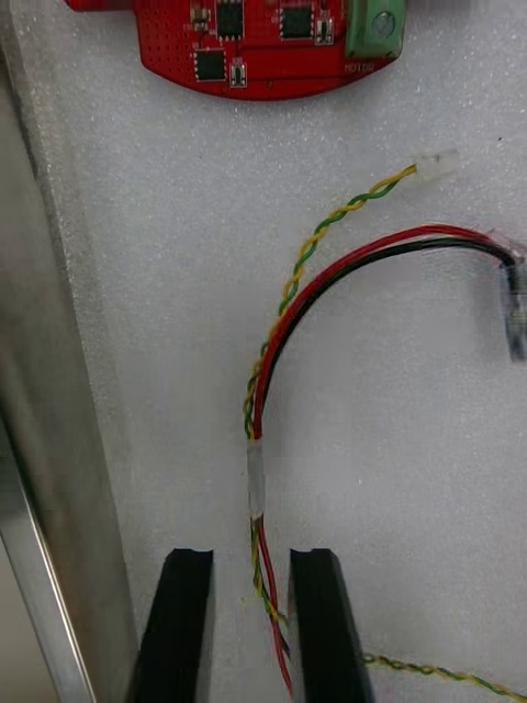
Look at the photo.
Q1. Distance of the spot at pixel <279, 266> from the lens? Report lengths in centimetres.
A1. 10.5 centimetres.

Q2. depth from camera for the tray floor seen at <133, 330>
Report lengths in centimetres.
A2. 11.3 centimetres.

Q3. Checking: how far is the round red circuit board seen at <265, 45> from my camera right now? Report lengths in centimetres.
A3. 8.8 centimetres.

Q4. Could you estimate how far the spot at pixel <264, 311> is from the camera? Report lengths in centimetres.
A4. 10.8 centimetres.

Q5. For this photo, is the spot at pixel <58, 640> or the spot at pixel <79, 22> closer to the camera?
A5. The spot at pixel <79, 22>.

